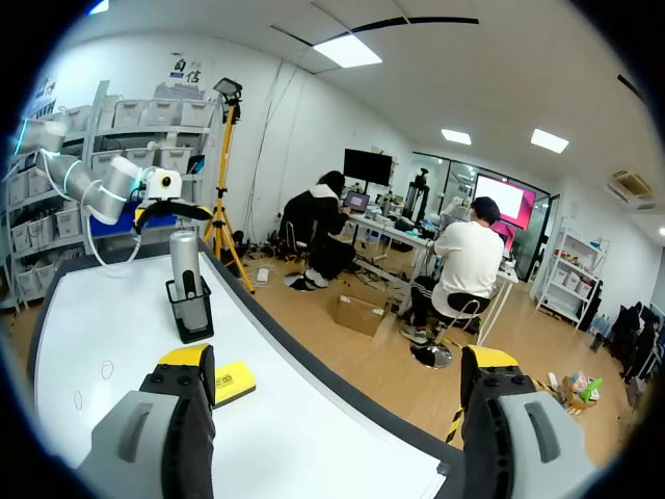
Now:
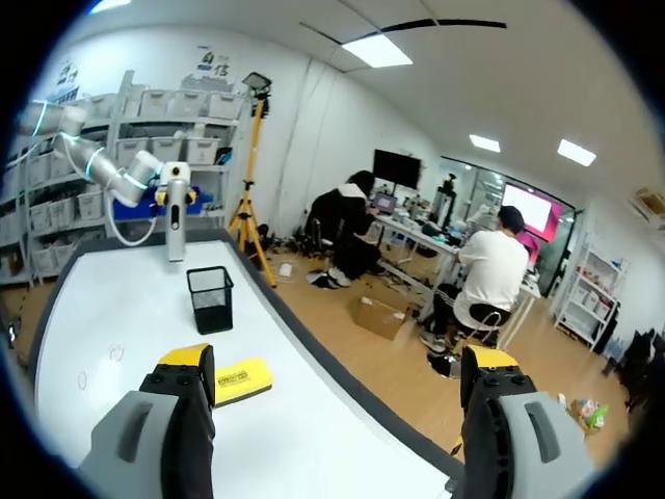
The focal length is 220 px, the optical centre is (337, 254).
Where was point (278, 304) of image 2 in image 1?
[257, 309]
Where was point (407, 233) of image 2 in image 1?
[381, 230]
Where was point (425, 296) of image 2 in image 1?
[403, 290]
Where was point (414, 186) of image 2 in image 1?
[386, 183]
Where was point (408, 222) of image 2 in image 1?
[381, 219]
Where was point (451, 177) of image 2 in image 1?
[423, 171]
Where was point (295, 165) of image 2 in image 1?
[267, 169]
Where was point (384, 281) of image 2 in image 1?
[362, 278]
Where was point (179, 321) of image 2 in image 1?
[163, 332]
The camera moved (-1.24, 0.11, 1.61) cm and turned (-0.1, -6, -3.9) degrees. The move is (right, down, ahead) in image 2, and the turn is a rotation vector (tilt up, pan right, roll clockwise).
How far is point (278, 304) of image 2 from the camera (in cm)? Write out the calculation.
Match in image 1: (257, 309)
Lens distortion: small
With the camera's turn undone = (257, 309) rotated by (0.1, 6, 3.9) degrees = (279, 302)
Disparity in y = 302 − 304 = -2 px, too small to triangulate
Depth by eye ≈ 47.8 cm
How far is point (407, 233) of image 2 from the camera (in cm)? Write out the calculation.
Match in image 1: (381, 230)
Lens distortion: small
With the camera's turn undone = (381, 230) rotated by (0.1, 6, 3.9) degrees = (407, 233)
Disparity in x = 407 − 407 = 0 px, too small to triangulate
Depth by eye ≈ 183.7 cm
